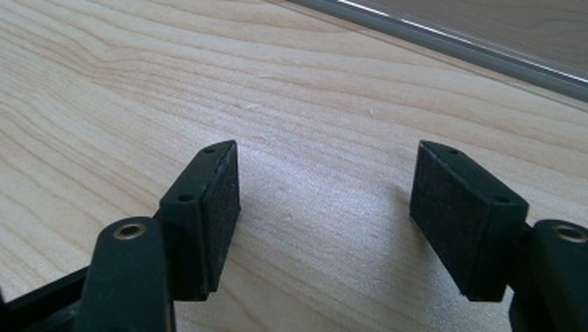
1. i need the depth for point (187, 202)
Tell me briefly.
Close to 6.4 cm.
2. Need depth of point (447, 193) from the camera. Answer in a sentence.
The camera is 7.6 cm from point (447, 193).
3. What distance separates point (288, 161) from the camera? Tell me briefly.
About 11.5 cm.
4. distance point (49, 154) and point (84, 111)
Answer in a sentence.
It comes to 1.9 cm.
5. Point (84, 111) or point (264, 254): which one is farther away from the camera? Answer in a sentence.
Point (84, 111), it's more distant.
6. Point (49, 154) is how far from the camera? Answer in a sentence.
It's 11.7 cm away.
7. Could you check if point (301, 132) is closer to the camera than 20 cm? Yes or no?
Yes
